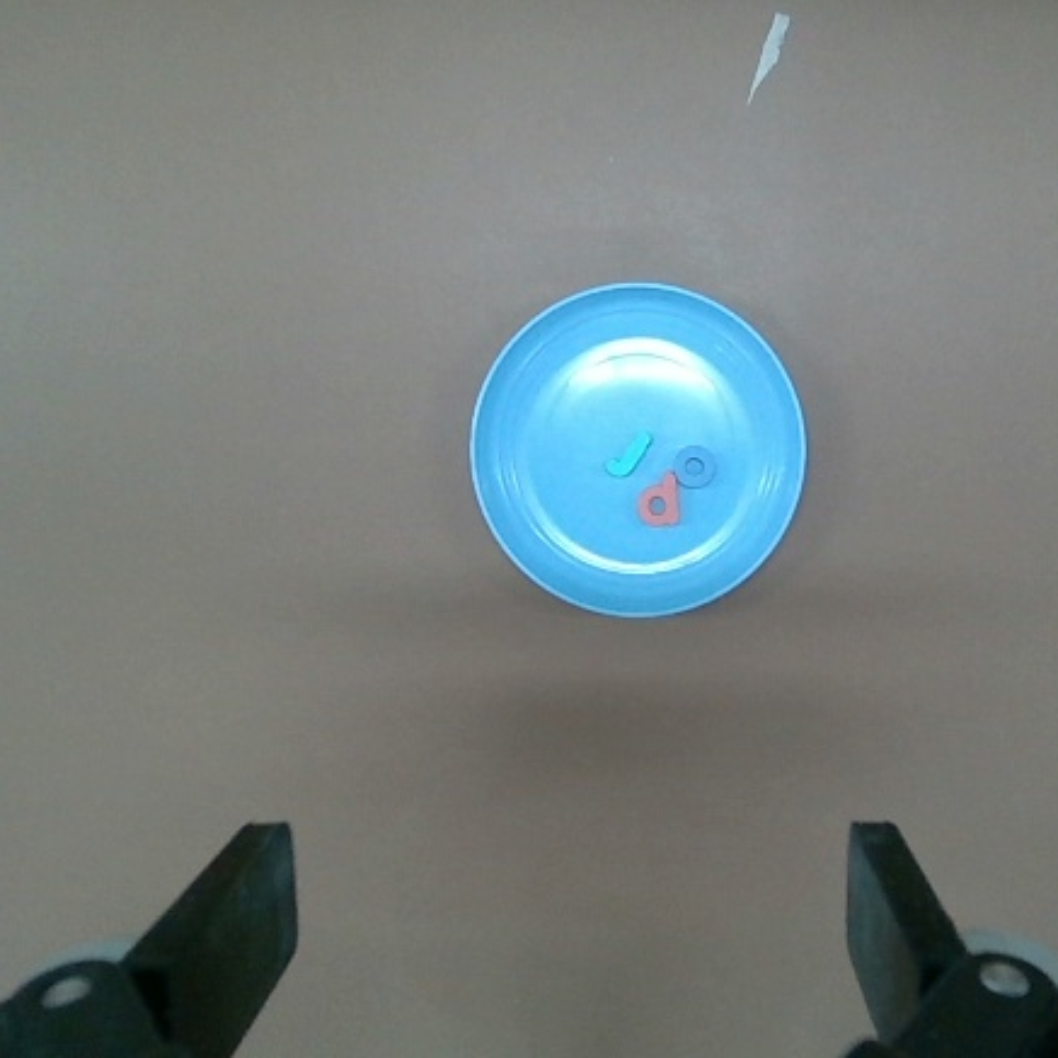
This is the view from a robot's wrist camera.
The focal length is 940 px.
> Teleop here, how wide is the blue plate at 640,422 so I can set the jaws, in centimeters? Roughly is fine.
~20 centimeters.
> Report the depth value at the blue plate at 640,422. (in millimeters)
~571 millimeters.
